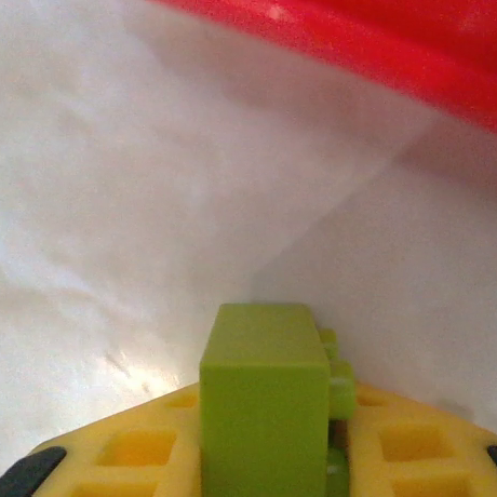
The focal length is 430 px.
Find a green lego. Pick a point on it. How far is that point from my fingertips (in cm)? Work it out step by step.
Where the fingertips would meet: pixel (269, 402), depth ≈ 9.3 cm
Green lego: pixel (270, 391), depth ≈ 6.3 cm
Forward = object depth - fingertip depth = 6.3 - 9.3 = -3.0 cm
Right of the fingertips ≈ 0.0 cm
Down from the fingertips ≈ -1.3 cm
Total distance = √(forward² + right² + down²) = √((-3.0)² + 0.0² + (-1.3)²) = 3.3 cm
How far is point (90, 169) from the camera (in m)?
0.094
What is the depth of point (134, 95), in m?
0.091
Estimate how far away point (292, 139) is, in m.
0.088
